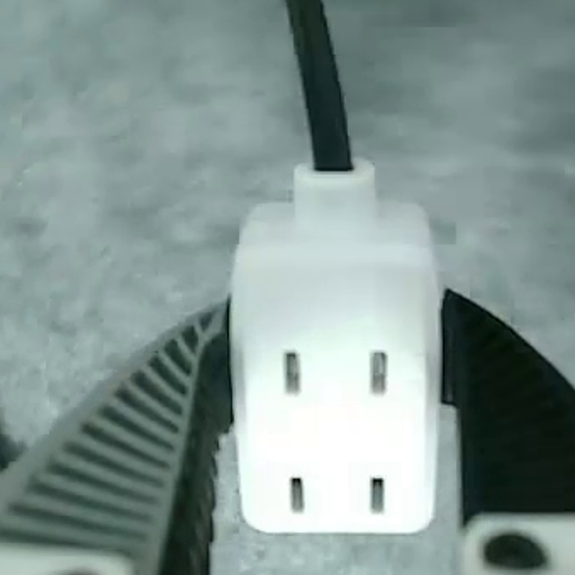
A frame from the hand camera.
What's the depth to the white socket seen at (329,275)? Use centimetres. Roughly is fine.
roughly 11 cm
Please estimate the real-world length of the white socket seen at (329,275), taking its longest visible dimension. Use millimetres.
roughly 56 mm
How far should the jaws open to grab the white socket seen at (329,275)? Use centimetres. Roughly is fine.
roughly 3 cm
